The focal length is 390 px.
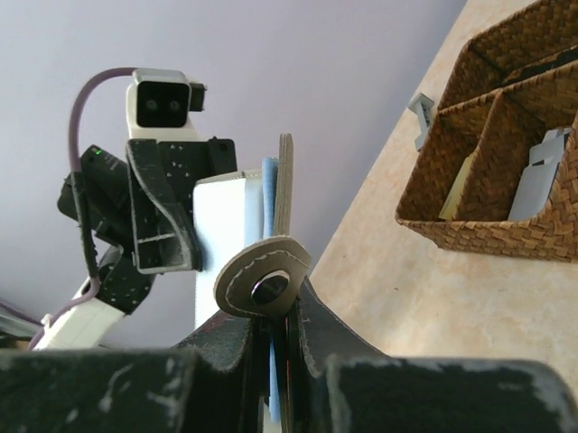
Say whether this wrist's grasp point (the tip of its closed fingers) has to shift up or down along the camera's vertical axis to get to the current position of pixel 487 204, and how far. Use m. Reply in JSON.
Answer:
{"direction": "up", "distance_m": 0.034}

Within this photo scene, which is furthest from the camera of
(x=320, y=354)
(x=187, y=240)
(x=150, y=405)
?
(x=187, y=240)

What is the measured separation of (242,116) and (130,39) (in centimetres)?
22.8

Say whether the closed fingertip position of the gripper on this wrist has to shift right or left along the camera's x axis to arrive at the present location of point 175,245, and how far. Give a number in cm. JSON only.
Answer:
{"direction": "left", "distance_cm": 7.2}

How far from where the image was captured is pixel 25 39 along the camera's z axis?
62.7 cm

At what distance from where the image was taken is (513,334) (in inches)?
13.83

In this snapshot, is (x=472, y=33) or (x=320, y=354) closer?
(x=320, y=354)

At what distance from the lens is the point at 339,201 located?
81.7 cm

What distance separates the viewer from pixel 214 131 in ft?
2.394

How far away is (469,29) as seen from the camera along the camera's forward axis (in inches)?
26.18

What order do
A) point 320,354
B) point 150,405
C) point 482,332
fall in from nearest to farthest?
point 150,405
point 320,354
point 482,332

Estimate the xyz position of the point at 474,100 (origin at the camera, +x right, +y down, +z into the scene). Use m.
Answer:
(0.202, -0.127, 0.424)

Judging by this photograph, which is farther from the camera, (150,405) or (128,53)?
(128,53)

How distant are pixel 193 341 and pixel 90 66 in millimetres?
717

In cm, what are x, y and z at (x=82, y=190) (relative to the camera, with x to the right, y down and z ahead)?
(-17.9, -2.2, 33.7)

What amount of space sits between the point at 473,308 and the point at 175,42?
0.622 meters

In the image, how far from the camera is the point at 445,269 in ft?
1.517

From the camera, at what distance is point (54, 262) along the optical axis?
0.719 metres

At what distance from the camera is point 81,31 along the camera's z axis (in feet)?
2.110

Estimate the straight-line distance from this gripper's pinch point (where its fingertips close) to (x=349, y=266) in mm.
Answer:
524

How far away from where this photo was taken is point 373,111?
2.585 ft

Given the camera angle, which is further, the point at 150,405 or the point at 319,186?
the point at 319,186

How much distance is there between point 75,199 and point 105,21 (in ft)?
1.494

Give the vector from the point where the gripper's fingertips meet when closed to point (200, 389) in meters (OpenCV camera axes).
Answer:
(-0.005, -0.005, -0.112)

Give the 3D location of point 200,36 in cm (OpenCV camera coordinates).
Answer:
(-15.5, -31.7, 68.7)

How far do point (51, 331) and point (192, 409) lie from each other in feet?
1.647

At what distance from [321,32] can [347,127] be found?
0.606ft
